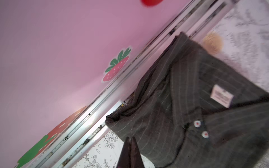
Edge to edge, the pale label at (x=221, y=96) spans 2.2 centimetres.
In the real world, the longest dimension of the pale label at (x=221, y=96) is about 3.5 centimetres.
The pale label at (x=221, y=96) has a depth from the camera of 14.9 centimetres.
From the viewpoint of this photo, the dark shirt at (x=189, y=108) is 14.8 centimetres away.
